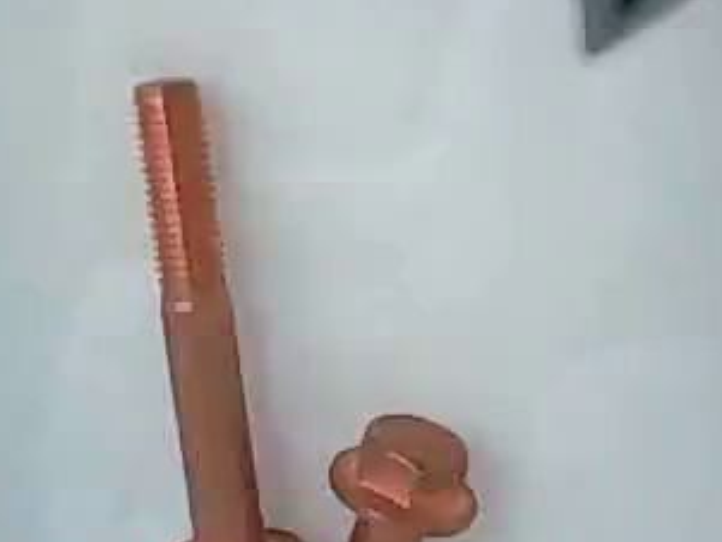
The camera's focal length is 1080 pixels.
How far is pixel (368, 368) away from pixel (121, 173)? Use cm.
approx. 6.1 cm
For this image, is pixel (121, 173) less than 10 cm away from the camera? (Y/N)
N
From the camera, how far is pixel (322, 375)? Use cm.
approx. 21.4 cm
Depth of pixel (346, 128) from the viewer? Use cm.
approx. 20.8 cm
